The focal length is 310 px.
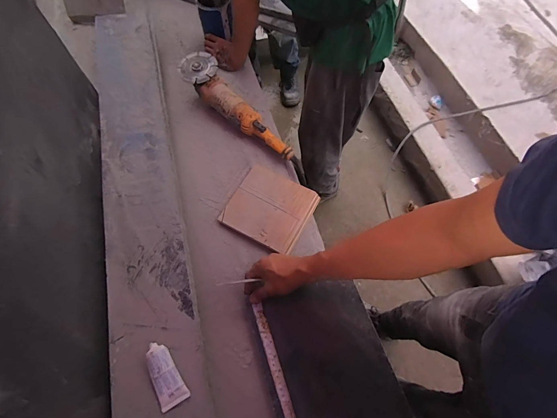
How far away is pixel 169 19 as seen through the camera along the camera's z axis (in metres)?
1.05

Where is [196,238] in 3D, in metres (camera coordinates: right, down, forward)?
(-0.184, 0.065, 0.688)

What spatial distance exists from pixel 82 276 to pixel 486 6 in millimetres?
2870

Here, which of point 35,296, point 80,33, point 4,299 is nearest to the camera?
point 4,299

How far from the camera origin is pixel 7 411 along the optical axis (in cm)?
32.6

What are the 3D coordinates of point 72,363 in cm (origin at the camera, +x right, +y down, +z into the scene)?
(-30.6, 22.9, 45.7)

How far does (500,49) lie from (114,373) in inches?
100.06

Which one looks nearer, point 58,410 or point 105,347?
point 58,410

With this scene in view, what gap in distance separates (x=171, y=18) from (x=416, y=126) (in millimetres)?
1232

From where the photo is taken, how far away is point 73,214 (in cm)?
54.9

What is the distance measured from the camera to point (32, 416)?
0.35 m

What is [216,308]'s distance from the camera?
24.24 inches

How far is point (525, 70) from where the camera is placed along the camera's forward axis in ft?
6.08

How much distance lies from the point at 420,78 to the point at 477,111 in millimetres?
554

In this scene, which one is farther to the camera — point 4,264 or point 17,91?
point 17,91

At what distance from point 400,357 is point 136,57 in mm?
1440

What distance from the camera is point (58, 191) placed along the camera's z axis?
1.732ft

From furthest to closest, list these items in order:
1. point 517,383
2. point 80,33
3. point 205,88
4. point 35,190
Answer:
point 80,33 > point 205,88 > point 35,190 > point 517,383

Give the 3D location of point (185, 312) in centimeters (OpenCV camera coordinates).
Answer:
(-16.6, 18.4, 54.7)

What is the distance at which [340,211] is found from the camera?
1595 millimetres

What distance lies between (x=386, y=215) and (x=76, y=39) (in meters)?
1.48

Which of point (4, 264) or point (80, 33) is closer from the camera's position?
point (4, 264)

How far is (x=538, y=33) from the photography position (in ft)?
6.63
